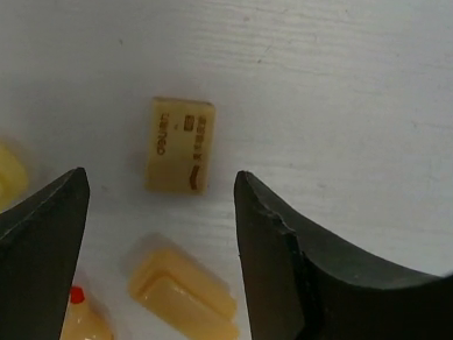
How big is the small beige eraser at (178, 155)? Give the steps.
True size ≈ 3.2 cm
Endpoints: (175, 191), (184, 100)
Apparent size = √((184 - 175)² + (191 - 100)²) = 91 px
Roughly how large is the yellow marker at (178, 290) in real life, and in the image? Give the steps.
True size ≈ 4.5 cm
Endpoints: (142, 264), (238, 333)
Apparent size = √((238 - 142)² + (333 - 264)²) = 118 px
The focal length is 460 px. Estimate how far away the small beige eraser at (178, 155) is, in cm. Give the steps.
Depth = focal length × true size / apparent size = 460 × 3.2 / 91 = 16.2 cm
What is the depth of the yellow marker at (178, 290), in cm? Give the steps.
Depth = focal length × true size / apparent size = 460 × 4.5 / 118 = 17.5 cm
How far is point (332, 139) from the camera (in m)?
0.17
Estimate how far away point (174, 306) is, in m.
0.17
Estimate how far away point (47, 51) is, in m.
0.16
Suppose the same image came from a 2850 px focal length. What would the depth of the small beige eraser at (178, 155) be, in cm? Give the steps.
Depth = focal length × true size / apparent size = 2850 × 3.2 / 91 = 100.2 cm
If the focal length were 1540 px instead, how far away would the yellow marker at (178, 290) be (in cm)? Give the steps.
Depth = focal length × true size / apparent size = 1540 × 4.5 / 118 = 58.7 cm
